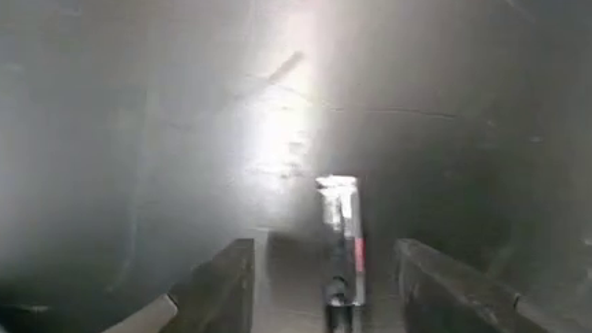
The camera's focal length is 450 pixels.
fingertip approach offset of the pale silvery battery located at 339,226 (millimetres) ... 16
